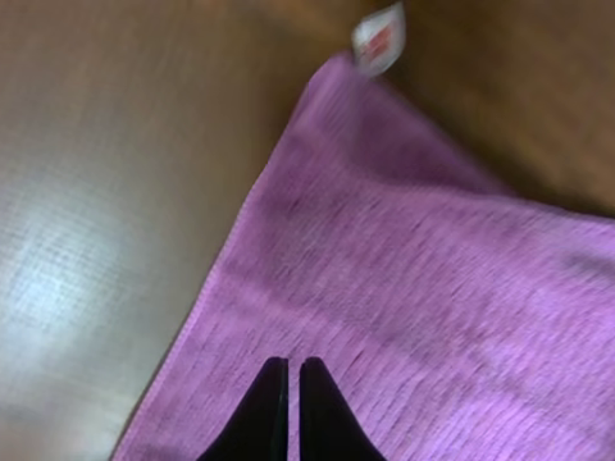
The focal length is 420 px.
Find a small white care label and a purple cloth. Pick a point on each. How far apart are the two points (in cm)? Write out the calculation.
Small white care label: pixel (378, 37), depth ≈ 16.7 cm
Purple cloth: pixel (491, 311), depth ≈ 20.7 cm
Difference in the image plane ≈ 13.5 cm
Depth difference = 20.7 − 16.7 = 4.0 cm
Straight-line distance = √(difference in the image plane² + depth difference²) = √(13.5² + 4.0²) = 14.1 cm
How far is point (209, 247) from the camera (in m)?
0.172
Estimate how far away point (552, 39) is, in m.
0.182
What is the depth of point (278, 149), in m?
0.169
